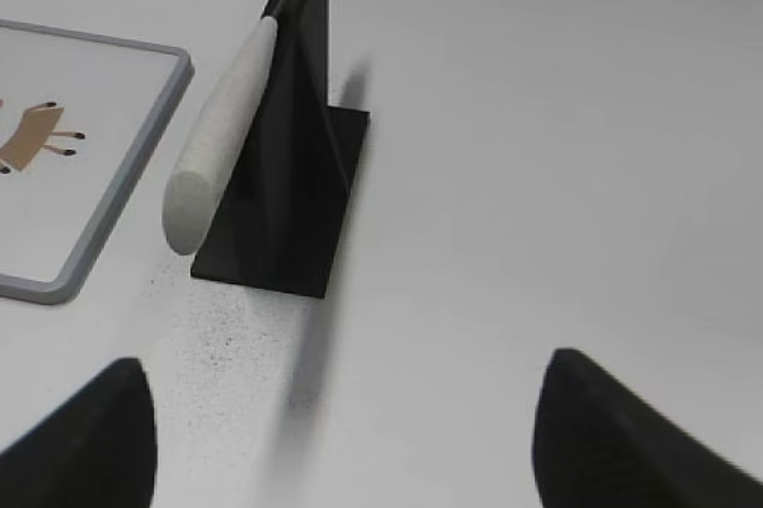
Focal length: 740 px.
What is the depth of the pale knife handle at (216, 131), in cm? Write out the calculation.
Physical size ≈ 2.1 cm
Opposite edges: (195, 123), (244, 143)
Size in pixels = √((244 - 195)² + (143 - 123)²) = 53 px
Depth = focal length · physical size / size in pixels = 740 · 2.1 / 53 = 29.3 cm
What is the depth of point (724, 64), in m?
0.556
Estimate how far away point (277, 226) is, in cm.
40.3
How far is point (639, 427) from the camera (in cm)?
9.3
